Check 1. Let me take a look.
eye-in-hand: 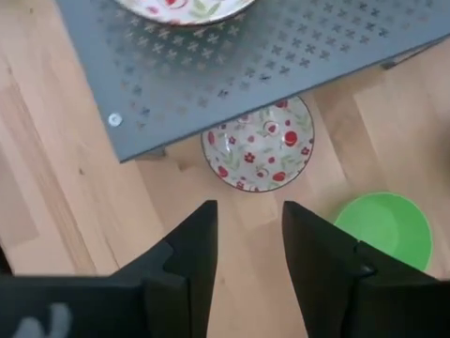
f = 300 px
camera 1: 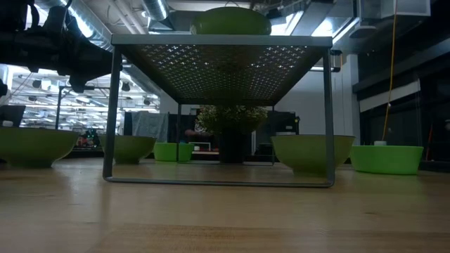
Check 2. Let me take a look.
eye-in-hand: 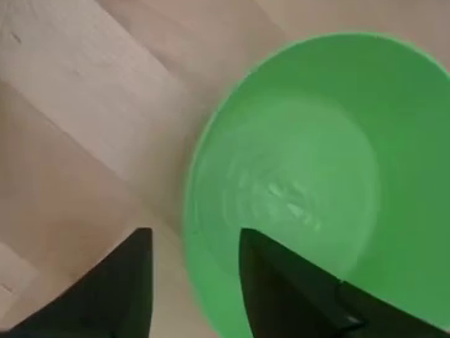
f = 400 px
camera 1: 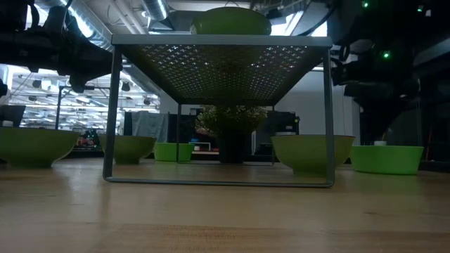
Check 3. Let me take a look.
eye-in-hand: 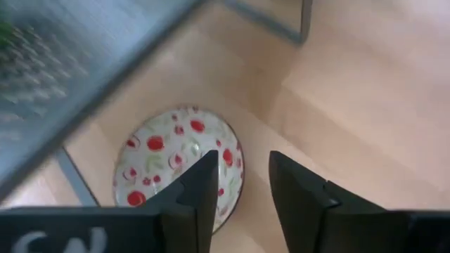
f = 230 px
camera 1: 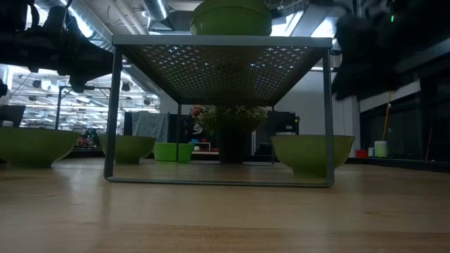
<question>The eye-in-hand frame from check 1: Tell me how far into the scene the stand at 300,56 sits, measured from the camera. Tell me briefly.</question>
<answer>The stand at 300,56 sits about 237 millimeters away.</answer>
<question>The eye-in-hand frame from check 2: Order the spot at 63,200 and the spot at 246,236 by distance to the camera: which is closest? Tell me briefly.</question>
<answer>The spot at 246,236 is nearer.</answer>
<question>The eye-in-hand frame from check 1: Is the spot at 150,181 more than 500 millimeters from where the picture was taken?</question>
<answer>No.</answer>
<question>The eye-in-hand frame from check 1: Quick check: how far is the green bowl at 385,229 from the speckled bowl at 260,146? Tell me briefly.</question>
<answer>~192 millimeters</answer>
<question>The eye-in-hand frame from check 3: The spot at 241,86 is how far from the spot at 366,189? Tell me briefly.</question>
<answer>It comes to 180 millimeters.</answer>
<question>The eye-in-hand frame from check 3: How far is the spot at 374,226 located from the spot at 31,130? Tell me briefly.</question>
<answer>Approximately 186 millimeters.</answer>
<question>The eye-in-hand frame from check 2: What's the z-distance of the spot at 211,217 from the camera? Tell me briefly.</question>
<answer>174 millimeters or so.</answer>
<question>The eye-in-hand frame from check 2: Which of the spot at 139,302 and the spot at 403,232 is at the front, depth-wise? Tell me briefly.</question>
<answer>The spot at 139,302 is closer to the camera.</answer>
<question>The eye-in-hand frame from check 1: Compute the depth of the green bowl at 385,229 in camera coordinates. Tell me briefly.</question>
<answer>The green bowl at 385,229 sits about 385 millimeters away.</answer>
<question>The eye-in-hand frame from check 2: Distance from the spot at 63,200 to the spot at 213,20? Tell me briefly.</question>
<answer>100 millimeters or so.</answer>
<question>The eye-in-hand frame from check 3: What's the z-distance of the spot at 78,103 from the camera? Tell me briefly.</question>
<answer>It's roughly 143 millimeters from the lens.</answer>
